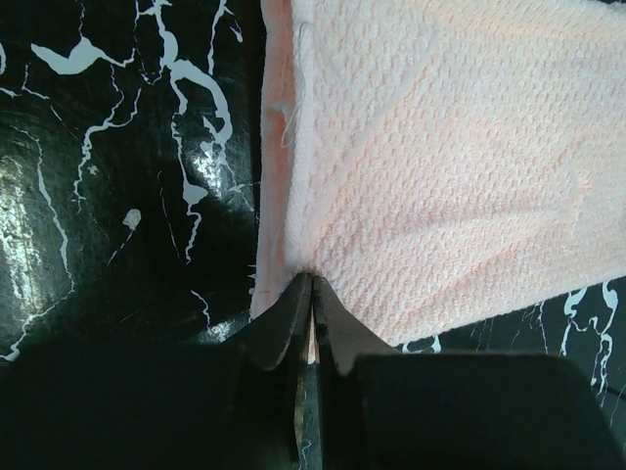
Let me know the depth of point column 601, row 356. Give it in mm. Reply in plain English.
The z-distance from the camera to point column 601, row 356 is 287mm.
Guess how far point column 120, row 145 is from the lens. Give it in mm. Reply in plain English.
The estimated depth of point column 120, row 145 from the camera is 115mm.
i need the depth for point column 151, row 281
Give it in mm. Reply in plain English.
The distance between the lens and point column 151, row 281 is 130mm.
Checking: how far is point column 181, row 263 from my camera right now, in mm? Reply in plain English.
The estimated depth of point column 181, row 263 from the camera is 133mm.
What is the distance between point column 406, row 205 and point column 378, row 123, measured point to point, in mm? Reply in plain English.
The actual distance between point column 406, row 205 and point column 378, row 123 is close to 34mm.
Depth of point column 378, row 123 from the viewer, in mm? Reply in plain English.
The photo places point column 378, row 123 at a depth of 144mm.
